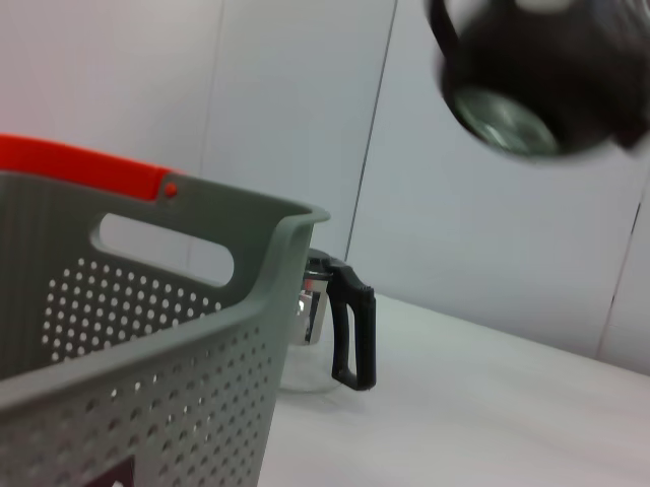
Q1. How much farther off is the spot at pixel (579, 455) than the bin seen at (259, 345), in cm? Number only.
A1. 24.9

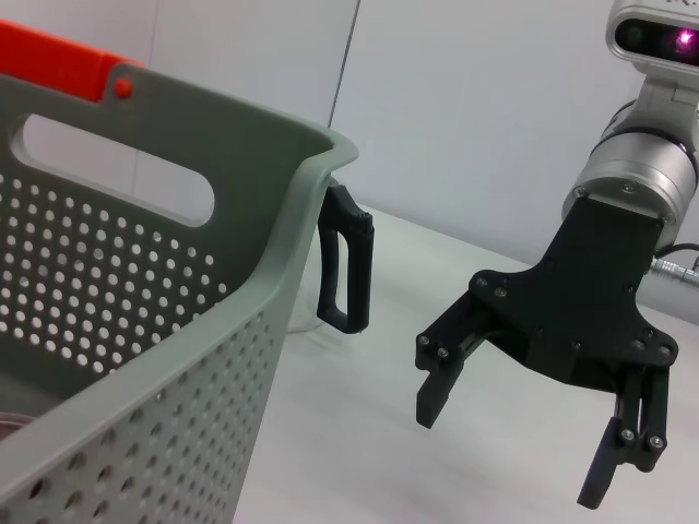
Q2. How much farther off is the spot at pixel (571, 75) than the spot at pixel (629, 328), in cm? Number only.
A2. 46.5

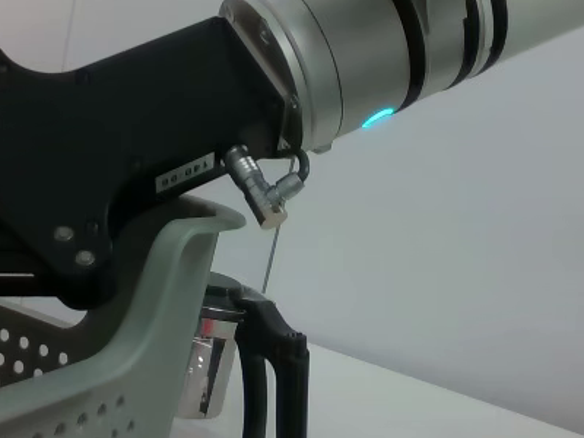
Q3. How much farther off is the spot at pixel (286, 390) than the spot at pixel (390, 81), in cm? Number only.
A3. 19.0

